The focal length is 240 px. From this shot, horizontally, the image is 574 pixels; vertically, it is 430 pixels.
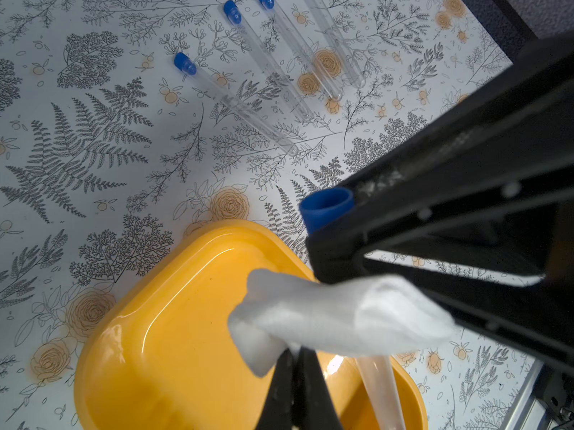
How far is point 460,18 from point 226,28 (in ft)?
1.218

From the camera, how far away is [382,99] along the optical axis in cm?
31.9

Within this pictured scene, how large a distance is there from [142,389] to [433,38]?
533 millimetres

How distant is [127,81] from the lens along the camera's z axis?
260mm

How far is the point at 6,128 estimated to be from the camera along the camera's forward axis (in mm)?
231

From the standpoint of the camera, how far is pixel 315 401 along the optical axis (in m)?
0.066

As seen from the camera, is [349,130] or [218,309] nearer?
[218,309]

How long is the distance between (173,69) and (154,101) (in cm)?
4.2

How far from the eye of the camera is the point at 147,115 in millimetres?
258

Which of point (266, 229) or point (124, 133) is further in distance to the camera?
point (124, 133)

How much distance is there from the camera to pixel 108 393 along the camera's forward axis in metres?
0.168

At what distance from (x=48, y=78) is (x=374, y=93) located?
361 mm

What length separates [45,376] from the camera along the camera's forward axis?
20.6 centimetres

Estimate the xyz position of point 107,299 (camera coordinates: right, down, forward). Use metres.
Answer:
(-0.162, 0.071, 0.223)

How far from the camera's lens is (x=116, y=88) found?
256 millimetres

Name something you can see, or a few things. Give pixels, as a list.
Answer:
- folded white cloth [336,316]

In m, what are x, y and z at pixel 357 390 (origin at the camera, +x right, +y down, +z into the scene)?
(0.072, 0.167, 0.245)

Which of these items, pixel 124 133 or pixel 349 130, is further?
pixel 349 130
